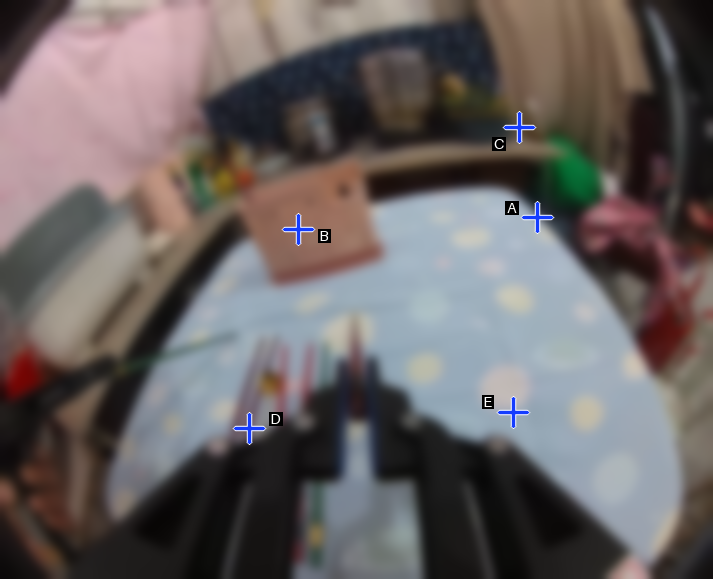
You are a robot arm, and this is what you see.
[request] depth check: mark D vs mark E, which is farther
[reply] mark D
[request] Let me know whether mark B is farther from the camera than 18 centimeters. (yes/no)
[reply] yes
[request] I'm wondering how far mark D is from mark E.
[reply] ~25.6 centimeters
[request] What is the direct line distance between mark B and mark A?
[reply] ~40.3 centimeters
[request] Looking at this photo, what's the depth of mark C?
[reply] ~89.6 centimeters
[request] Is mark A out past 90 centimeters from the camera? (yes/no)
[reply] no
